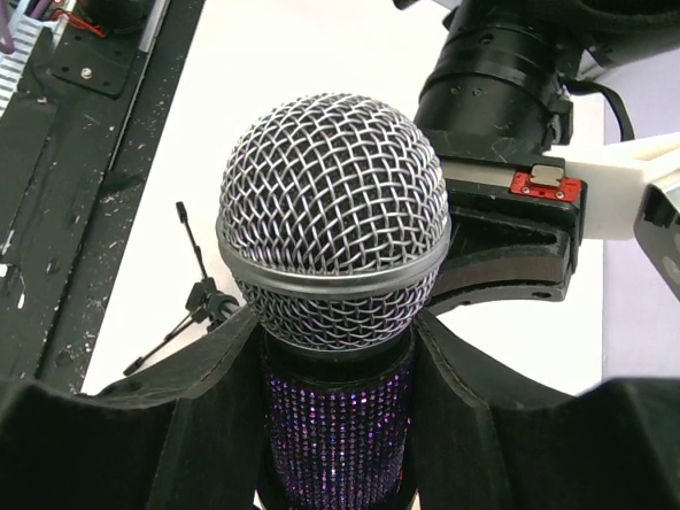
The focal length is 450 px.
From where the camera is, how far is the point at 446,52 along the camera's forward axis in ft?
0.64

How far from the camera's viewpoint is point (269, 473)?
0.14 metres

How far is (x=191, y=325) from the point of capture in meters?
0.48

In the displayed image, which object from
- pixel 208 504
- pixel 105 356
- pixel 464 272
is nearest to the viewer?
pixel 208 504

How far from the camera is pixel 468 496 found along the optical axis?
0.07 metres

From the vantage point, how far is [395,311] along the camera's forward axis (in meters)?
0.09

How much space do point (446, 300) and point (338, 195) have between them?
0.10 metres

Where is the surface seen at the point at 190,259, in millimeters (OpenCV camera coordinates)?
(-162, 4, 490)

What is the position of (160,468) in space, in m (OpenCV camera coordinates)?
(-0.024, 0.028, 0.059)

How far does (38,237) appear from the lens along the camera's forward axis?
17.23 inches

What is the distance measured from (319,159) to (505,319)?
0.61 meters

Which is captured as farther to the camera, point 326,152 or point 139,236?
point 139,236

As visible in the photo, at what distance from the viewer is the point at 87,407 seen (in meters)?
0.04

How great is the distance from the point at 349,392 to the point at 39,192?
46.5cm

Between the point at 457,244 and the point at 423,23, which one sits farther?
the point at 423,23

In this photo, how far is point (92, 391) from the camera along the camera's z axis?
0.43 metres

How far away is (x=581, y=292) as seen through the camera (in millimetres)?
709

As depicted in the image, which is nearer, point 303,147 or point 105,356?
point 303,147

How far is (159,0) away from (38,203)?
28.2cm

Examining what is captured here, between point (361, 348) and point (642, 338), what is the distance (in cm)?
71.4

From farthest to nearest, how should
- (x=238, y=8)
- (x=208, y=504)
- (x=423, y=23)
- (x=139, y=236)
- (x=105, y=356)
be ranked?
(x=423, y=23), (x=238, y=8), (x=139, y=236), (x=105, y=356), (x=208, y=504)

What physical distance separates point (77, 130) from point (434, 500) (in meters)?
0.51

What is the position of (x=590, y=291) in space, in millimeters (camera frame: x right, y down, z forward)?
(406, 58, 717)
